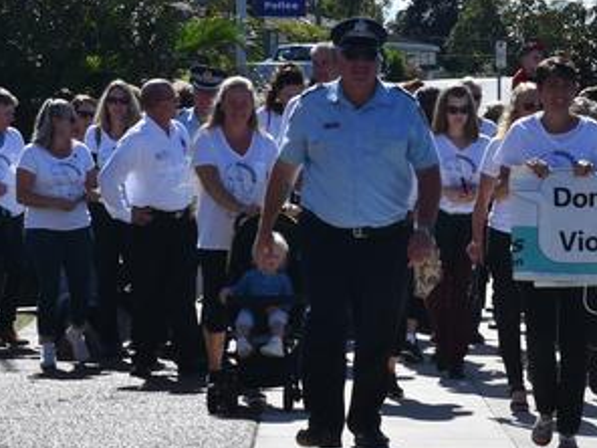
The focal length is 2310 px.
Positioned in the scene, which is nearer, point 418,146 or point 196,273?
point 418,146

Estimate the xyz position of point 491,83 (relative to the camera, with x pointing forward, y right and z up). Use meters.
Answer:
(54.33, 4.53, 3.30)

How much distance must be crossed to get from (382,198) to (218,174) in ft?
7.86

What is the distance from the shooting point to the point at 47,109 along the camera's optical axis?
51.6 ft

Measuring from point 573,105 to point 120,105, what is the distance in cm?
441

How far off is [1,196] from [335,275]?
21.5ft

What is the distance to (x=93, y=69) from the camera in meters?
26.4

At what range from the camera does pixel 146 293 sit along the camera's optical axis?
48.0 feet

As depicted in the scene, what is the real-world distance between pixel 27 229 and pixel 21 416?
3.33 metres

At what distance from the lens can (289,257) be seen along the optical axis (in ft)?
41.6

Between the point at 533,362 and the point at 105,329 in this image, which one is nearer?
the point at 533,362

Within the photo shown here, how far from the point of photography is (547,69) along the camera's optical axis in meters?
11.9

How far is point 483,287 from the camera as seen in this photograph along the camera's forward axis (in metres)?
18.4

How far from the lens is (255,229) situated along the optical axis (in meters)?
12.7

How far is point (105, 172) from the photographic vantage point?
48.5 feet

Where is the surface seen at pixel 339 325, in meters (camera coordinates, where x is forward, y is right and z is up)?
(10.80, 0.19, -0.48)

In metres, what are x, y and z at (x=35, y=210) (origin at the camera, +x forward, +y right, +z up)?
(15.54, -1.77, 0.09)

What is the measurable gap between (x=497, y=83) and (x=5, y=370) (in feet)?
119

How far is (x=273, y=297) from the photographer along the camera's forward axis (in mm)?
12453

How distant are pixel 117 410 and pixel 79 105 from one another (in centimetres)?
546

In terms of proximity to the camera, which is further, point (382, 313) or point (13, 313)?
point (13, 313)
